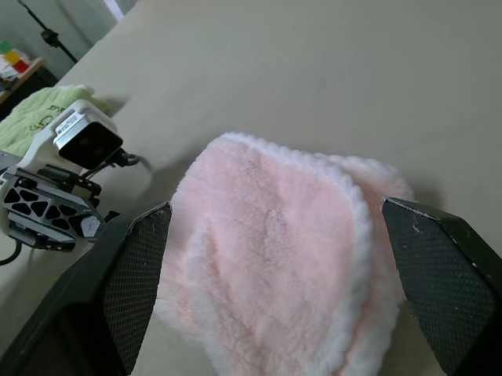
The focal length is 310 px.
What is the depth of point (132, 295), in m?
0.070
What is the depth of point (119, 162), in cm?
29.4
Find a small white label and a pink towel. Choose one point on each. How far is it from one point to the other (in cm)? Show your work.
Small white label: pixel (74, 119), depth ≈ 24.5 cm
Pink towel: pixel (279, 278), depth ≈ 14.5 cm
Gap across the image ≈ 18.1 cm
Depth gap = 24.5 - 14.5 = 10.0 cm
Distance = sqrt(gap across the image^2 + depth gap^2) = sqrt(18.1^2 + 10.0^2) = 20.7 cm
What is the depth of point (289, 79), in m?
0.314
